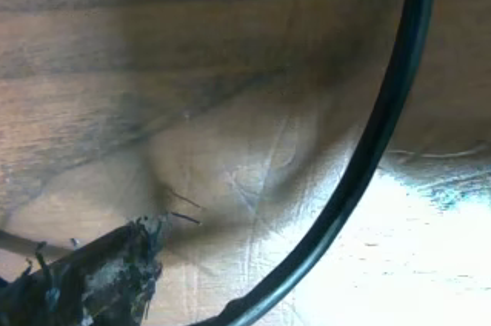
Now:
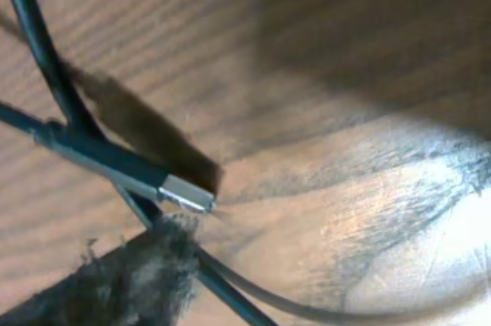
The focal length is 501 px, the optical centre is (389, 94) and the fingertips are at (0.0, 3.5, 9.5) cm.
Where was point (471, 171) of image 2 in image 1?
[197, 94]
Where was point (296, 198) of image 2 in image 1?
out of view
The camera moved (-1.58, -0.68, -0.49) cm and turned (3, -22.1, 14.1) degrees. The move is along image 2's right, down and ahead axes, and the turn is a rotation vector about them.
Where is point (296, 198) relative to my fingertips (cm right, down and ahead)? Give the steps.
In image 1: out of view, so can't triangulate
Depth by eye ≈ 12.6 cm
Right of the camera = (x - centre x) · depth / focal length = (296 - 389) · 12.6 / 501 = -2.3 cm
Down from the camera = (y - centre y) · depth / focal length = (198 - 94) · 12.6 / 501 = 2.6 cm
From the fingertips = (right, down, depth) - fingertips = (-2.3, 2.6, 12.6) - (0.0, 3.5, 9.5) = (-2.3, -0.9, 3.1) cm
Would the fingertips close on that exact spot? no
